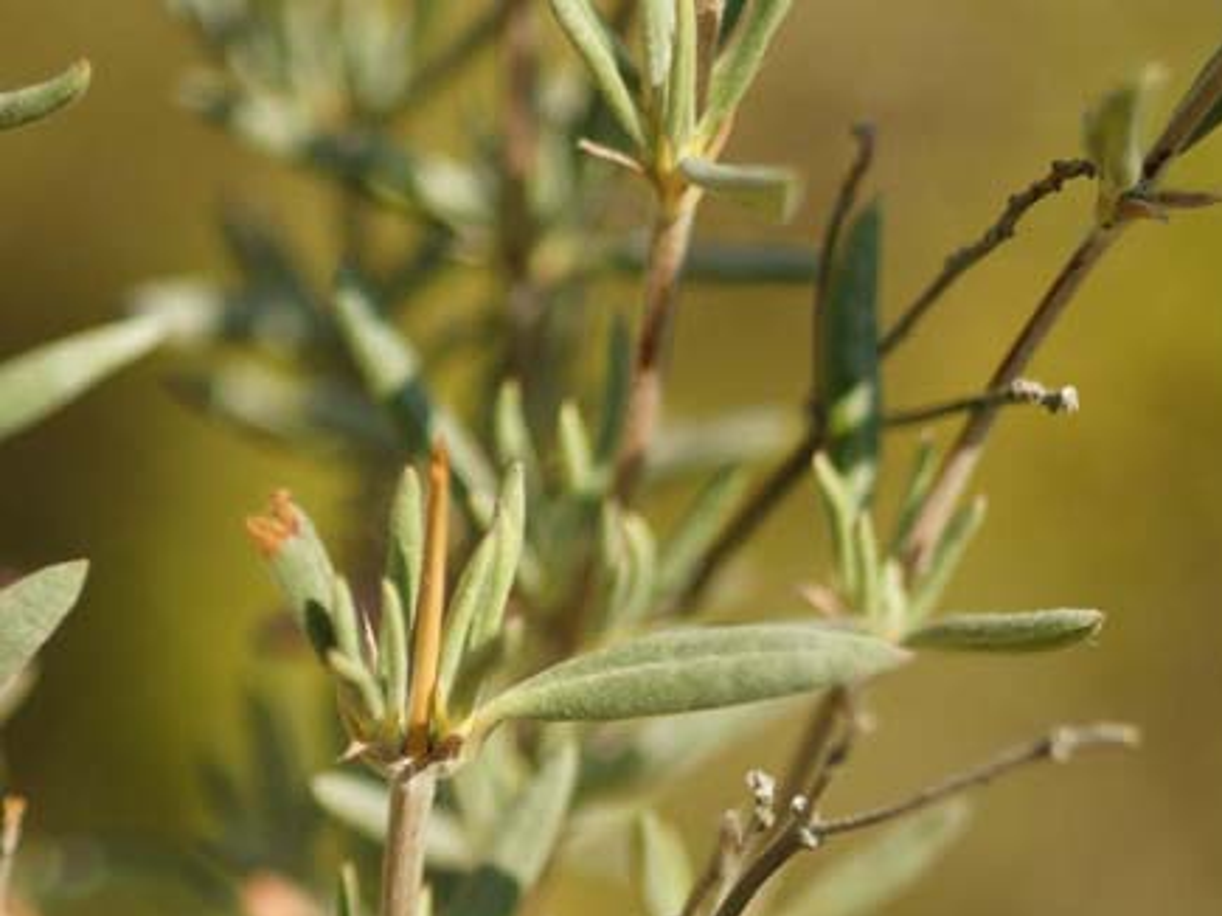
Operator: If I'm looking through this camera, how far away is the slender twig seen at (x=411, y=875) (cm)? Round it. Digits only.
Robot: 14
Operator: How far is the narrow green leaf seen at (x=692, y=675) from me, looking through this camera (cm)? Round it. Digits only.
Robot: 14
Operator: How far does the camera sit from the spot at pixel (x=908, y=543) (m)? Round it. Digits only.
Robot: 0.16
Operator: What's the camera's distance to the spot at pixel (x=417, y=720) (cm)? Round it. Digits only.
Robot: 14
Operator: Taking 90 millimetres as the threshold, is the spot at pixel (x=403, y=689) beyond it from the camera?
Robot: Yes
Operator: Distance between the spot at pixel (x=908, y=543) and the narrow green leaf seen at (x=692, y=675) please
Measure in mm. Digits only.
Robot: 23
